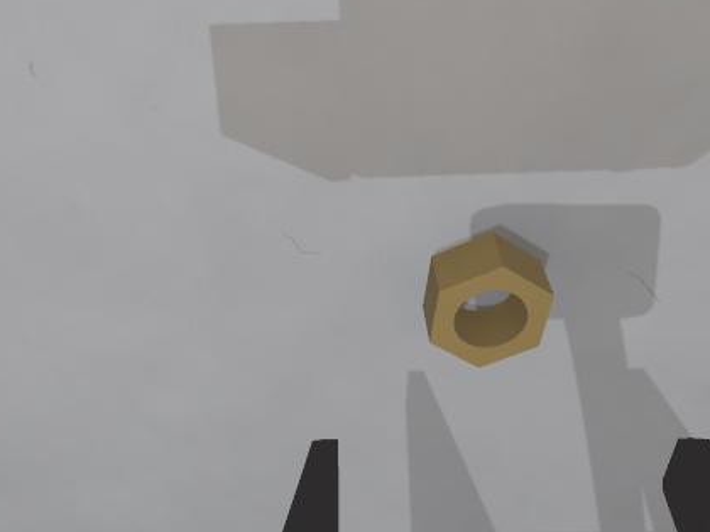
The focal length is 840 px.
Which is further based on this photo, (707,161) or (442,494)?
(442,494)

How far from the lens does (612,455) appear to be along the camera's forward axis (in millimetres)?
298

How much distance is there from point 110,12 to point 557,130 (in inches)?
4.51

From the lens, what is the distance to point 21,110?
20.9 centimetres

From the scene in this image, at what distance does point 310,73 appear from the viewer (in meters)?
0.208

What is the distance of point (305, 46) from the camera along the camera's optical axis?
20.4 cm

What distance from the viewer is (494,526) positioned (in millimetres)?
320

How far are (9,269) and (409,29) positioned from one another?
13.0 centimetres

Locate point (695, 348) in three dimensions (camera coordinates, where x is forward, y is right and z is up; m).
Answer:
(0.270, 0.109, -0.027)

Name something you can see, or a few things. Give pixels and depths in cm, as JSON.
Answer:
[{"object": "nut", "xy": [497, 321], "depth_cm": 24.9}]

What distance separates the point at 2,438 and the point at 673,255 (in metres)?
0.223

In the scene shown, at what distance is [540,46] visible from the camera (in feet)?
0.680

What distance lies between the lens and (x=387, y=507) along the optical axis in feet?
1.016

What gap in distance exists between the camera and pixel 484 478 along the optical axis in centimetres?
30.3

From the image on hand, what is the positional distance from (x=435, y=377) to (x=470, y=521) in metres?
0.079

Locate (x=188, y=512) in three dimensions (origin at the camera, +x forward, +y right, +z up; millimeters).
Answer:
(306, -62, -92)
